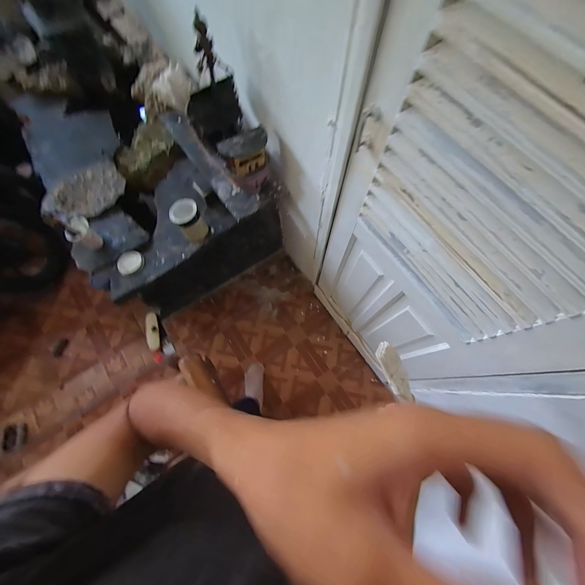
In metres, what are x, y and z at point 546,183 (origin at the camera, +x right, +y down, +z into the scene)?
(0.342, -0.147, 0.360)

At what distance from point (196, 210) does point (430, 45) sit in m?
0.875

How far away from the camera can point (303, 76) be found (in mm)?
655

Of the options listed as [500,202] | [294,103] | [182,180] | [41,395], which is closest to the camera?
[500,202]

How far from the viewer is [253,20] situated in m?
0.694

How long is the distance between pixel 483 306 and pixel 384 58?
506 millimetres

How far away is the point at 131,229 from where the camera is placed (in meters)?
1.156

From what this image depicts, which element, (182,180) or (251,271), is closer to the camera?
(182,180)

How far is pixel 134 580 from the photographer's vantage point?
0.187m

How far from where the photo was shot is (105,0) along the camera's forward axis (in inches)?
65.28

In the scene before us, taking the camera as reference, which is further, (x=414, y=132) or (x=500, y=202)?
(x=414, y=132)

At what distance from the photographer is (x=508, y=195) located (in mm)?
401

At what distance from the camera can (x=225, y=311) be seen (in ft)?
5.002

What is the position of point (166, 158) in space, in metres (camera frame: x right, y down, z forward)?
(-0.619, -0.658, 1.309)

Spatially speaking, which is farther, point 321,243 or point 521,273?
point 321,243

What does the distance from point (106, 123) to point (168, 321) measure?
105.3 cm

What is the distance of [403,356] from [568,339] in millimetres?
547

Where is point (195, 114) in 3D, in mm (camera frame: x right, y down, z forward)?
(-325, -593, 890)

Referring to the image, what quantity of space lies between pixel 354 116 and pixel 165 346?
1.442 metres

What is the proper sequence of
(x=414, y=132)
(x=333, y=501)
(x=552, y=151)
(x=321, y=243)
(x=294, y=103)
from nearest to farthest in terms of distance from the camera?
(x=333, y=501) < (x=552, y=151) < (x=414, y=132) < (x=294, y=103) < (x=321, y=243)

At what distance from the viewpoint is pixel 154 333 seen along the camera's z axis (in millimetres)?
1524

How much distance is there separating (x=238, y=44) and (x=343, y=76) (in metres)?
0.456

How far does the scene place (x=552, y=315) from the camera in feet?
1.466
